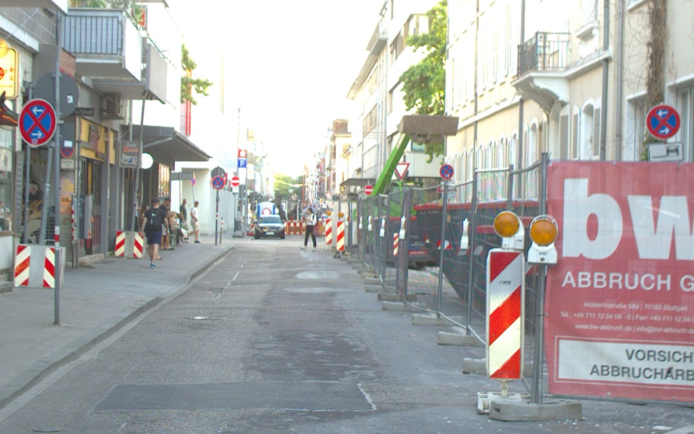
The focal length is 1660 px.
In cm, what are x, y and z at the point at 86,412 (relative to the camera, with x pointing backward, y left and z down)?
(-1322, 208, 155)

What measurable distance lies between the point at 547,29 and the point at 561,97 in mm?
5202

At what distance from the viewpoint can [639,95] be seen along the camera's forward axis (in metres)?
34.3

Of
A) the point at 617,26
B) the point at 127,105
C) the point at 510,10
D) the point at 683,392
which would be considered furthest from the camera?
the point at 510,10

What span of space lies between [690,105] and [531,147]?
784 inches

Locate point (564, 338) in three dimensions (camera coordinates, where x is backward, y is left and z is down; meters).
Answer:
(-12.74, -1.66, 0.92)

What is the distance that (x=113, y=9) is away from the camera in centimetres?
3513

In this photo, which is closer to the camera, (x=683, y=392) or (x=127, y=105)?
(x=683, y=392)

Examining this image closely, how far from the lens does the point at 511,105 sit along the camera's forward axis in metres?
54.9

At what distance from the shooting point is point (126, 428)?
12394 millimetres

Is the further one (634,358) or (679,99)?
(679,99)

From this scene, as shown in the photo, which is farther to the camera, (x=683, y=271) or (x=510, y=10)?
(x=510, y=10)

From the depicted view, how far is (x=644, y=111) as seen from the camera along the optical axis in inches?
1336

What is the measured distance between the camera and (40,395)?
14.4 m

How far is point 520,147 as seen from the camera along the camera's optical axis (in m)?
51.3

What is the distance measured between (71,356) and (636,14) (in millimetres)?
20120

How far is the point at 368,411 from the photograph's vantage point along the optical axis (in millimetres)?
13542

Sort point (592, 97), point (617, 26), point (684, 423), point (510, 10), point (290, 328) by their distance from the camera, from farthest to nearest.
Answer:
point (510, 10)
point (592, 97)
point (617, 26)
point (290, 328)
point (684, 423)

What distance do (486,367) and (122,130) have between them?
30687 millimetres

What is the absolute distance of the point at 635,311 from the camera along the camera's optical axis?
489 inches

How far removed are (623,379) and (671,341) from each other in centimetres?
46

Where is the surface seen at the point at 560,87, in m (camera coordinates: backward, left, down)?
(-39.81, -5.07, -3.07)

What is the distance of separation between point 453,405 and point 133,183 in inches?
1388
